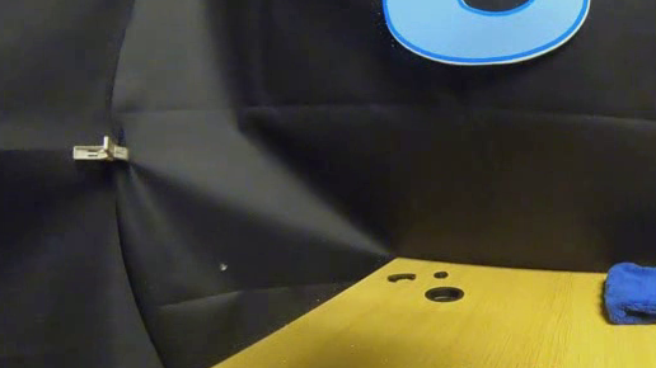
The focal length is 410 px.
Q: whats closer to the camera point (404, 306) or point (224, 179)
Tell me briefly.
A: Point (404, 306), I think.
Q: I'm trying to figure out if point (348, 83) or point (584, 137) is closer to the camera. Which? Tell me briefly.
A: Point (584, 137), by the look of it.
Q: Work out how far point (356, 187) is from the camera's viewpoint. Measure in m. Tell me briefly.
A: Around 0.664 m.
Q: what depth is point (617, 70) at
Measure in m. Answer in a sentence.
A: The depth is 0.380 m.
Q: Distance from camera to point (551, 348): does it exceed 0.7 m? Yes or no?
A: no
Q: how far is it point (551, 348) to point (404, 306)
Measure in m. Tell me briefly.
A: Best guess: 0.211 m.
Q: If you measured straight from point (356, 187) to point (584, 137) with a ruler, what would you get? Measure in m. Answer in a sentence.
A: The distance is about 0.363 m.
